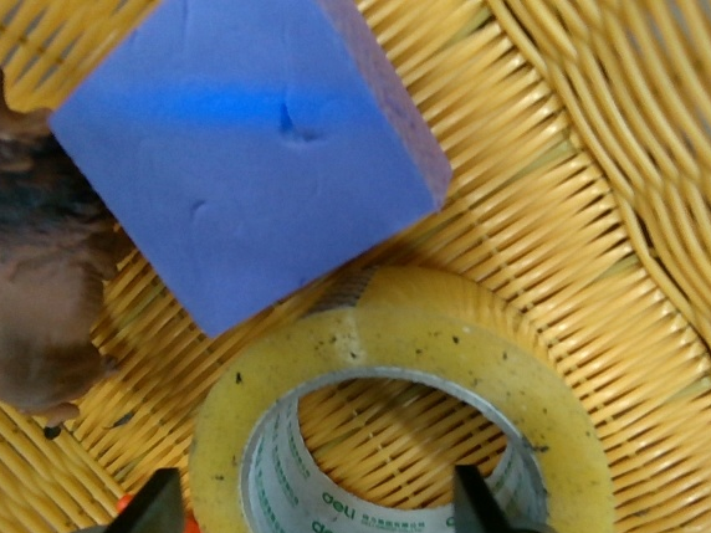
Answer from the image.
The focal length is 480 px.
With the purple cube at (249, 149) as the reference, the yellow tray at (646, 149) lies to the right in the picture.
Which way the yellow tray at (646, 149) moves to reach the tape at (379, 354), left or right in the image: left.
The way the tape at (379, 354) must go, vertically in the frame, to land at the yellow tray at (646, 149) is up.
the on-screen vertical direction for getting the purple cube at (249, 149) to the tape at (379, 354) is down
